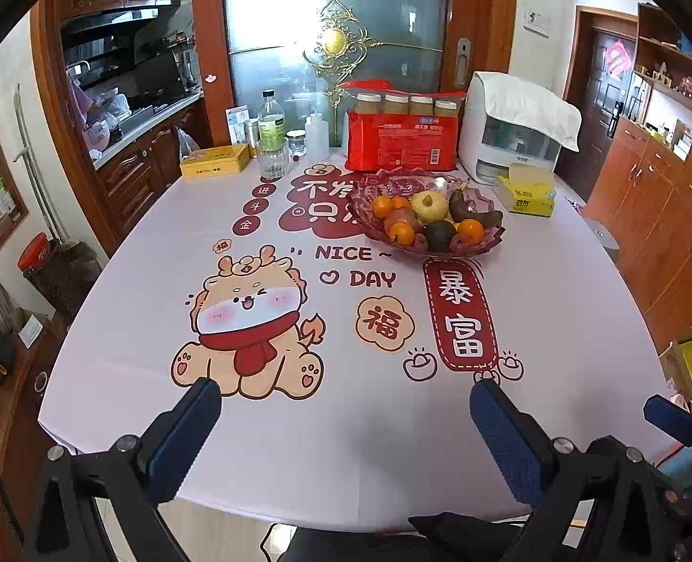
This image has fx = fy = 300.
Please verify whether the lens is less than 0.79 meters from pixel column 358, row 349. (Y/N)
Y.
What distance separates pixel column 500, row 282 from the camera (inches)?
~17.8 inches.
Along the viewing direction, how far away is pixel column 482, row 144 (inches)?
~23.7 inches.
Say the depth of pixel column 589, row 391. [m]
~0.309 meters.
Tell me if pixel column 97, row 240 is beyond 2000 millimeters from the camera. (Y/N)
N.
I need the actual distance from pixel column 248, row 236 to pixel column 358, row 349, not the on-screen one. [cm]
~30.0 centimeters.
